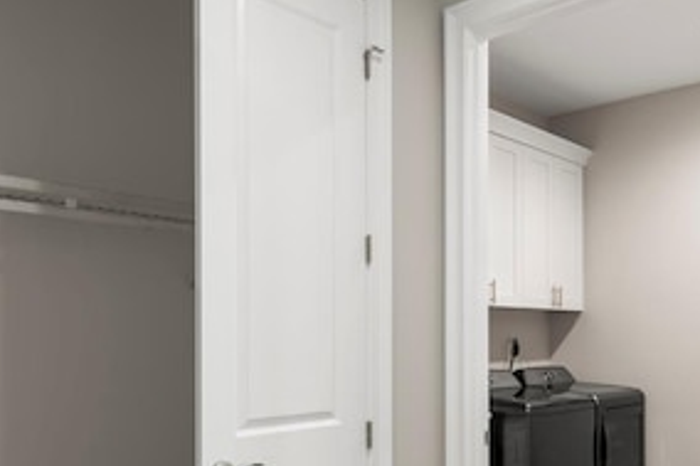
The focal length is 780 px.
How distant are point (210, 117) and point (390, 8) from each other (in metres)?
0.84

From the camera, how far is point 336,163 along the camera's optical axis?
2.47m

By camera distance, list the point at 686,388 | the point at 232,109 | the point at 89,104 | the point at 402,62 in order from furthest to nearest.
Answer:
the point at 686,388 → the point at 89,104 → the point at 402,62 → the point at 232,109

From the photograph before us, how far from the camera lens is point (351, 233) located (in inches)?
97.9

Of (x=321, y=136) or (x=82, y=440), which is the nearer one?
(x=321, y=136)

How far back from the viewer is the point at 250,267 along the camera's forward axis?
87.1 inches

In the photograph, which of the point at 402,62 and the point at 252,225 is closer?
the point at 252,225

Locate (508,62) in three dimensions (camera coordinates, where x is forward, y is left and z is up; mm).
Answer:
(4513, -920, 958)

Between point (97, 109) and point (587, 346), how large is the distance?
11.2 feet

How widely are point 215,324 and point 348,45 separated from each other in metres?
0.99

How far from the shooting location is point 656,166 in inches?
193

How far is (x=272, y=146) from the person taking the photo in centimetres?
231

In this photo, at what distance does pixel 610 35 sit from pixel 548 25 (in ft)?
1.17

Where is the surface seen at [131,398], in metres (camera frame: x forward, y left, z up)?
(3.25, 0.85, -0.67)

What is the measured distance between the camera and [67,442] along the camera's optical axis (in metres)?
3.06

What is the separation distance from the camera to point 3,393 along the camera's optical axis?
293cm

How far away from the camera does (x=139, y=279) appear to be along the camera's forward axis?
331cm

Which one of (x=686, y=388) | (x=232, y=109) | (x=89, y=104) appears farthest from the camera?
(x=686, y=388)

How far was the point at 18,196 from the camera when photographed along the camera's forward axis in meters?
2.96

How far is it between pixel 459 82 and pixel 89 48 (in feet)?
4.77

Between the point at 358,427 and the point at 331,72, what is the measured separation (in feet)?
3.59

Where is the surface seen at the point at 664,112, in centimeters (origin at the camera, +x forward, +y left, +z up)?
(490, -202, 78)

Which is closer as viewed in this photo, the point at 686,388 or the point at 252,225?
the point at 252,225
